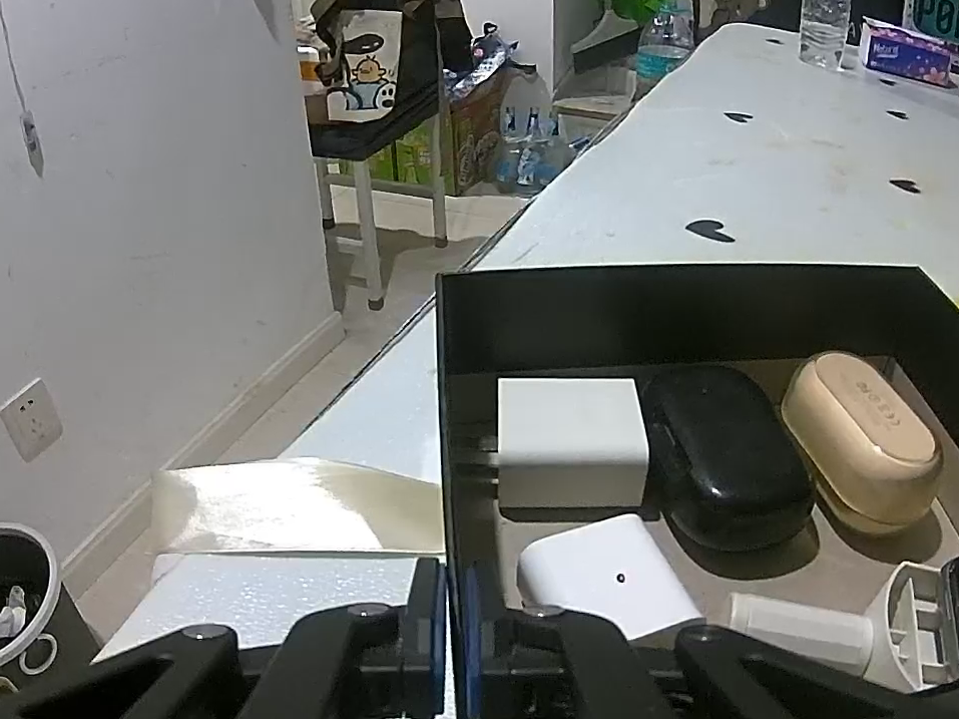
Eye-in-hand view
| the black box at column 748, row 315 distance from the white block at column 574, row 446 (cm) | 9 |
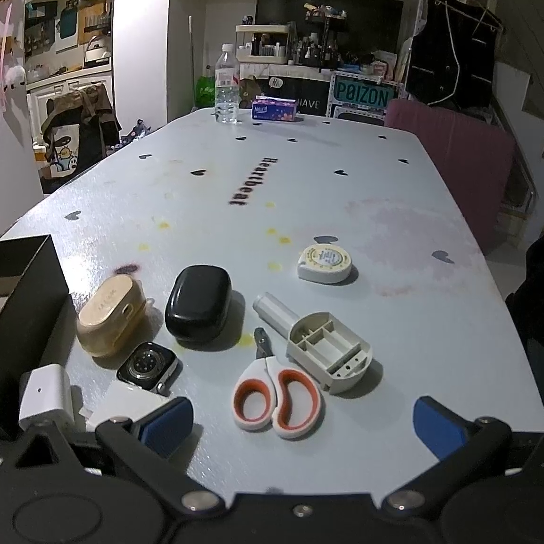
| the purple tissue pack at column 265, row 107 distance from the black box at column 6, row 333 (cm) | 88 |
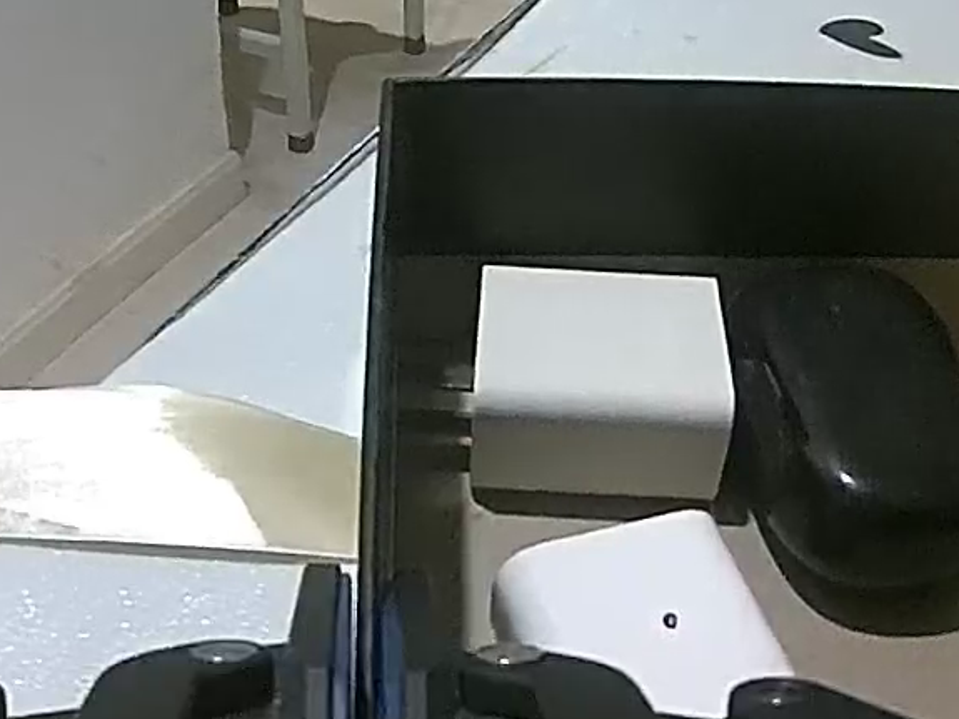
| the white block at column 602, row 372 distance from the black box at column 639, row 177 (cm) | 5 |
